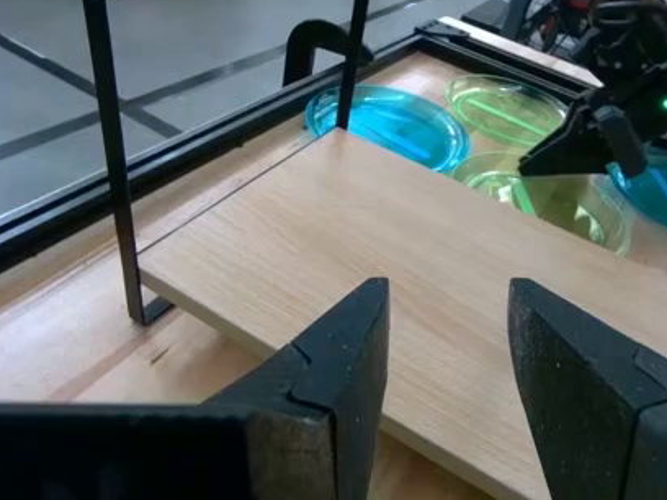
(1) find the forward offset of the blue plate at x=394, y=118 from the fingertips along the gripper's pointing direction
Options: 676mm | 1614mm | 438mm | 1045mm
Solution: 438mm
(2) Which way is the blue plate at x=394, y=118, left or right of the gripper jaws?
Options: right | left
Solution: left
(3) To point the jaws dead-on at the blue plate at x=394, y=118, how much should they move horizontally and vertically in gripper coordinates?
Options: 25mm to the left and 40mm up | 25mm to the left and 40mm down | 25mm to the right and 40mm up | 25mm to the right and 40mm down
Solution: 25mm to the left and 40mm down
